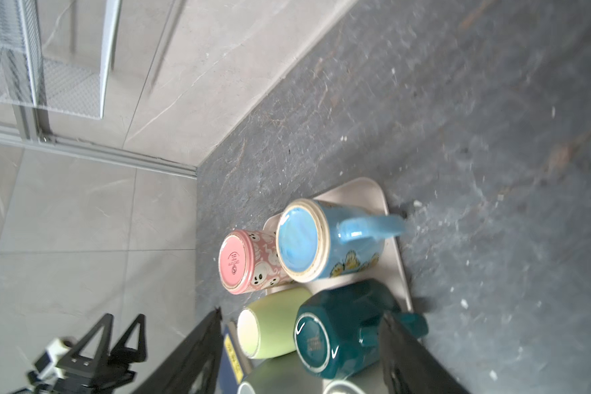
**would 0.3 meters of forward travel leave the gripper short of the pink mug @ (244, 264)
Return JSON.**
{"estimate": false}

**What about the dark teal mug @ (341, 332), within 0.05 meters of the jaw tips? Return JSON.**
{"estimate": false}

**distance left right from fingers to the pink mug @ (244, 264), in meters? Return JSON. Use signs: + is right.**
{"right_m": -0.082}

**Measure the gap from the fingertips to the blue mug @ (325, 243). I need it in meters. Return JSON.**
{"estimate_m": 0.127}

